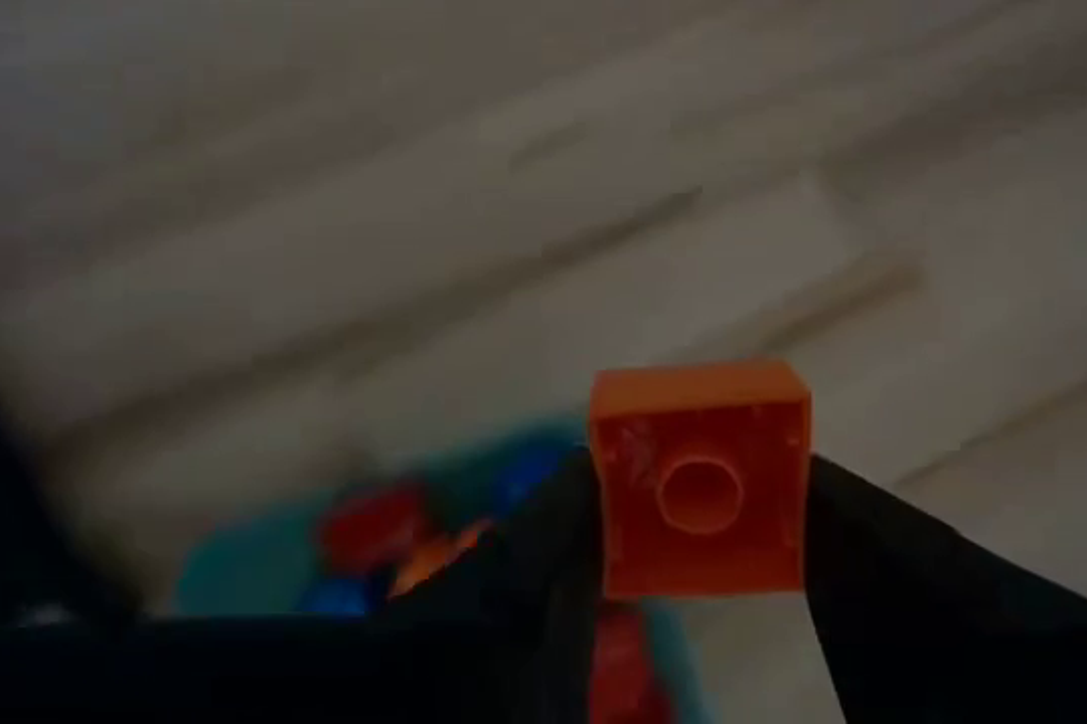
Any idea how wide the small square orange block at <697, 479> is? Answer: 29 mm.
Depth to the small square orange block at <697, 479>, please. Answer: 91 mm.
